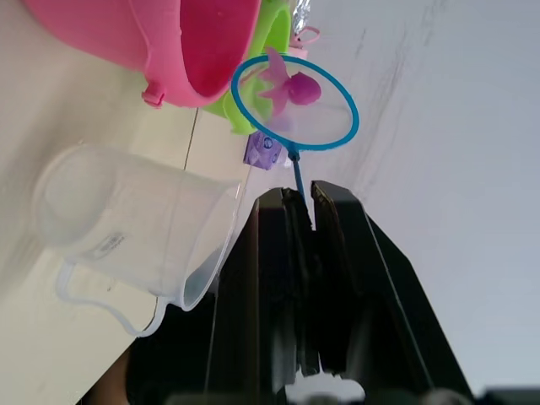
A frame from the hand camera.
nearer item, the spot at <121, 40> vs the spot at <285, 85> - the spot at <121, 40>
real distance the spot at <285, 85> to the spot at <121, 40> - 3.2 inches
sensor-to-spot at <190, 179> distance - 8.5 inches
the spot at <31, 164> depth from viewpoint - 7.6 inches
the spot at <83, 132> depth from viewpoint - 8.8 inches
